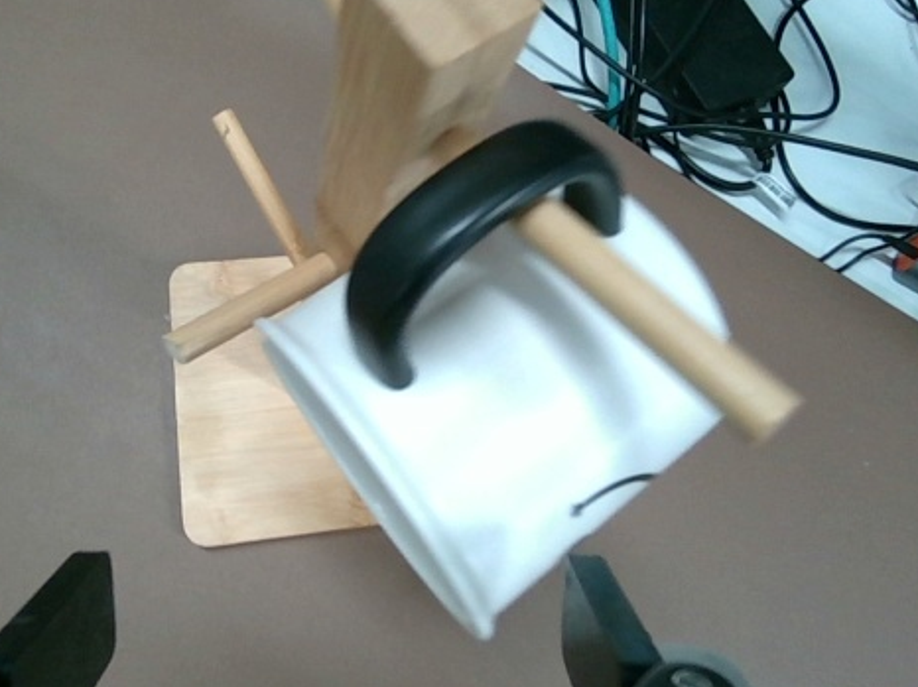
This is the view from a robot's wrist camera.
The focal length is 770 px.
the white cup sideways distance from gripper:
right 4.1 centimeters
